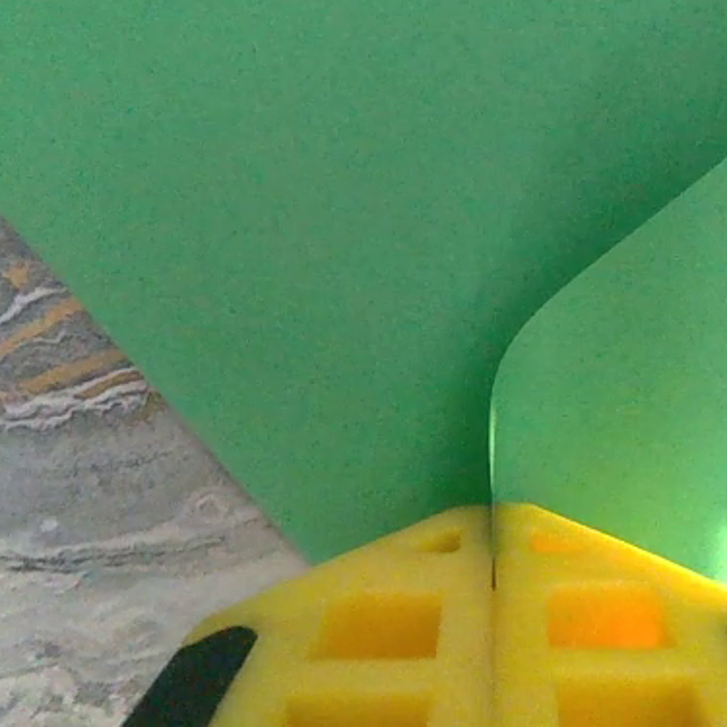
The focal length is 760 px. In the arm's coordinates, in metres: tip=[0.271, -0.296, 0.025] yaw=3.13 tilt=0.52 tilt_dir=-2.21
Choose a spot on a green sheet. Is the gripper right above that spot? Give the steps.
Green sheet: pixel (338, 82)
Where the gripper would land: (469, 525)
Error right in the picture: about -0.017 m
Error up in the picture: about 0.056 m
Picture right, in the arm's axes = (cos(yaw), sin(yaw)) = (cos(3.13), sin(3.13)) = (-1.000, 0.012)
Picture up, in the arm's axes = (-sin(yaw), cos(yaw)) = (-0.012, -1.000)
Move = error right * picture right + error up * picture up = -0.017 * (-1.000, 0.012) + 0.056 * (-0.012, -1.000) = (0.016, -0.056) m
New position = tip + move = (0.271, -0.296) + (0.016, -0.056) = (0.287, -0.352) m
Length of the move = sqrt(0.016^2 + (-0.056)^2) = 0.058 m
Lined up (within 0.02 m)? 0.058 >= 0.02, so no
